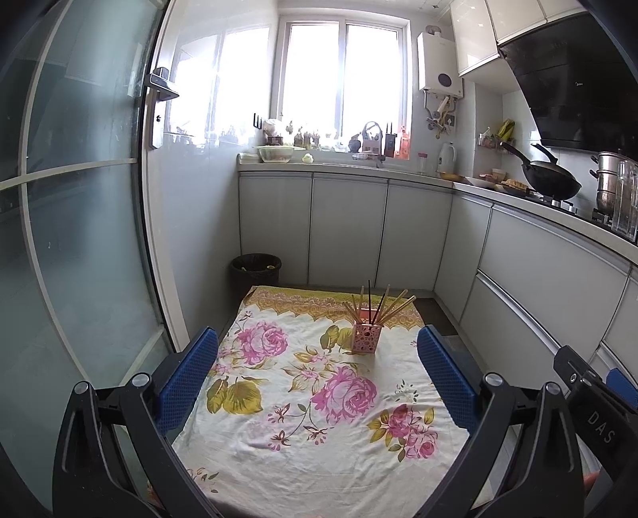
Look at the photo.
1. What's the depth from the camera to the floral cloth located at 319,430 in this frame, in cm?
41.1 centimetres
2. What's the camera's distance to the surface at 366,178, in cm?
123.6 centimetres
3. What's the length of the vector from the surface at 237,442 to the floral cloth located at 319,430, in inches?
6.6 inches
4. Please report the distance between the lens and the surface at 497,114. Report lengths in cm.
120.4 centimetres
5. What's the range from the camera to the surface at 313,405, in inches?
18.7 inches
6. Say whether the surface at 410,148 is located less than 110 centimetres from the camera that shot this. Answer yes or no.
no
